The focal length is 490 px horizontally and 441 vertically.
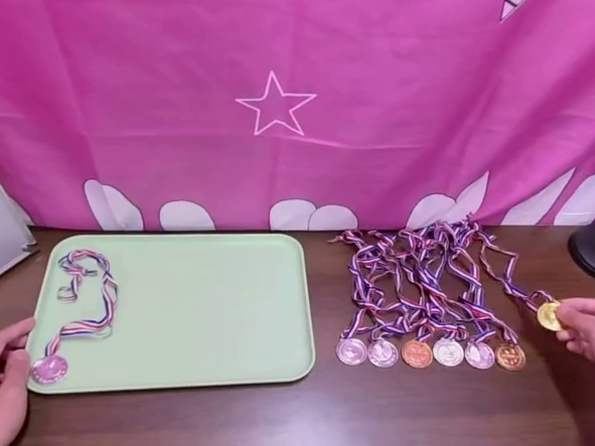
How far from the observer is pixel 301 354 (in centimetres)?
53.7

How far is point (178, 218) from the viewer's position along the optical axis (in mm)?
639

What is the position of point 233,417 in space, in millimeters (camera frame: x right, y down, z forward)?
(-66, 222, 492)

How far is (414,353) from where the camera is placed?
22.03 inches

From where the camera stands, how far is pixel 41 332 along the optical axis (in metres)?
0.532

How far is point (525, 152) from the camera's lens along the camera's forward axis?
61.7cm

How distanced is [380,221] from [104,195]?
352mm

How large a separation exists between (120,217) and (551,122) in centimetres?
52.7

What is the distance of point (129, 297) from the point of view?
0.574 m

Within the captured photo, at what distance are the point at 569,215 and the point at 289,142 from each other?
465 millimetres

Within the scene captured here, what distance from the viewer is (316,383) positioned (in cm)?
52.8

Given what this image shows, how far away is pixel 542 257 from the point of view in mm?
713

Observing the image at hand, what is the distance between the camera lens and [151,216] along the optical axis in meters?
0.626

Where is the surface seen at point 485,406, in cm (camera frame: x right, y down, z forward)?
(21.0, 22.8, 52.6)

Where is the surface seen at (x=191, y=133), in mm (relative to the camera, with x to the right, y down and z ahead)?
(-107, -100, 512)

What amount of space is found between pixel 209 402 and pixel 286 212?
0.271m

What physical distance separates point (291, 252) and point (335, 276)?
6.6 centimetres
